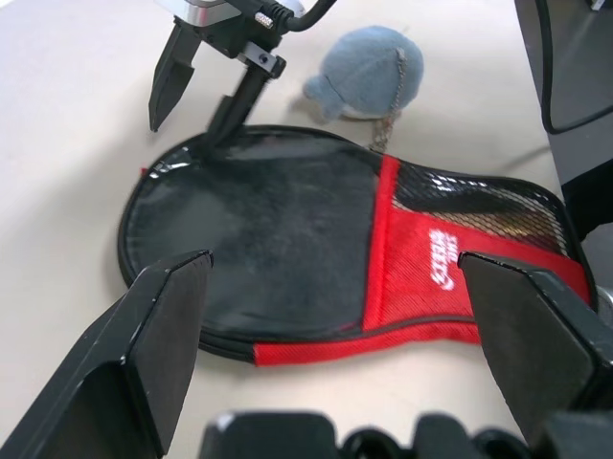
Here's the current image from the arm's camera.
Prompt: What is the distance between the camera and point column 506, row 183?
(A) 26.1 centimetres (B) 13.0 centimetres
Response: A

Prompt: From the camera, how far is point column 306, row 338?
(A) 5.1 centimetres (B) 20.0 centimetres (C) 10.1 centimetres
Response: B

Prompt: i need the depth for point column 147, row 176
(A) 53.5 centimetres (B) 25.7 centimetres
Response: B

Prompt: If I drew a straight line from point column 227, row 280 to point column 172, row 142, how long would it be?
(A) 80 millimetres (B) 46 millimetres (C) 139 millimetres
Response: C

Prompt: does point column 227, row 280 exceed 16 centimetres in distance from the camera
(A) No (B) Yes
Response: B

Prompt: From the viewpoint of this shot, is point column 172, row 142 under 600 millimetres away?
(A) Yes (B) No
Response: A

